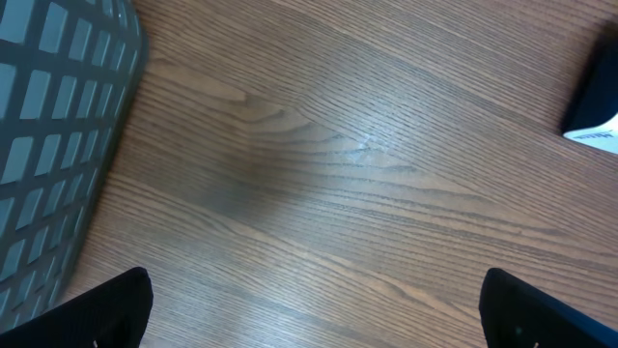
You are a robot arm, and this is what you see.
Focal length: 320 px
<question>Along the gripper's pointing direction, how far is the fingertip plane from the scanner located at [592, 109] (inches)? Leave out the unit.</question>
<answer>8.7</answer>
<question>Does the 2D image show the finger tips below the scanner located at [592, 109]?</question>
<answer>yes</answer>
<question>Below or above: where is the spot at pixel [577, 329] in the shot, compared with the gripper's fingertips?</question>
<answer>below</answer>
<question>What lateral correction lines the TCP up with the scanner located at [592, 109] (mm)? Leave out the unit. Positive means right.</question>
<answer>+266</answer>
